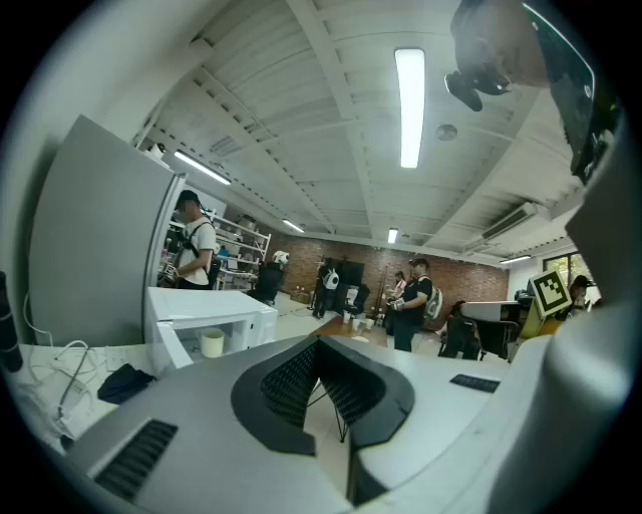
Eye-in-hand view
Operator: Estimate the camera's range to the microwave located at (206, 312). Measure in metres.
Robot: 0.40
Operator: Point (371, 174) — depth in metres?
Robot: 2.18
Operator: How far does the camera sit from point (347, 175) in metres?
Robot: 2.39
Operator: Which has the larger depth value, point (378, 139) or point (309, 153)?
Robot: point (309, 153)
